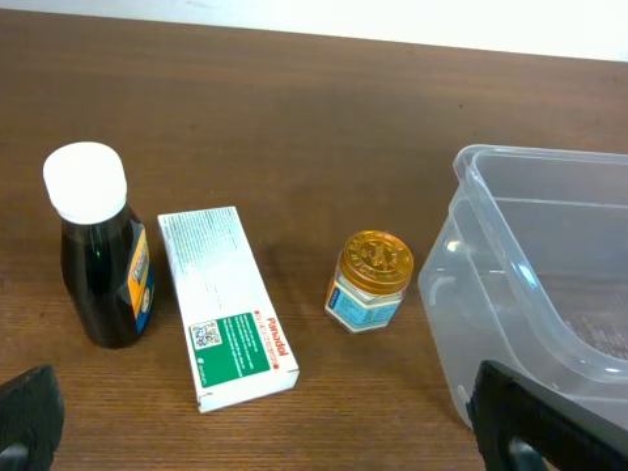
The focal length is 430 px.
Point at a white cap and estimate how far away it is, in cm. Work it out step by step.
Position in the image: (84, 178)
Edge pixels: (75, 142), (96, 222)
Size in pixels = sqrt((96 - 75)**2 + (222 - 142)**2) = 83 px
True size ~ 3.4 cm
Depth = focal length * true size / size in pixels = 430 * 3.4 / 83 = 17.6 cm
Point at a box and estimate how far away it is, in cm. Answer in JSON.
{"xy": [245, 366], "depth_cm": 20.7}
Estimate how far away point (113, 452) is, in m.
0.198
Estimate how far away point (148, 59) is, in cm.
47.2
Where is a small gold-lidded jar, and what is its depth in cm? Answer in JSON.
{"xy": [366, 289], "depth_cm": 22.8}
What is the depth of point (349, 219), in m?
0.326
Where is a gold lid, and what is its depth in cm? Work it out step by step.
Position in the image: (376, 259)
Edge pixels: (343, 251), (411, 274)
Size in pixels = sqrt((411 - 343)**2 + (274 - 251)**2) = 72 px
True size ~ 3.8 cm
Depth = focal length * true size / size in pixels = 430 * 3.8 / 72 = 22.7 cm
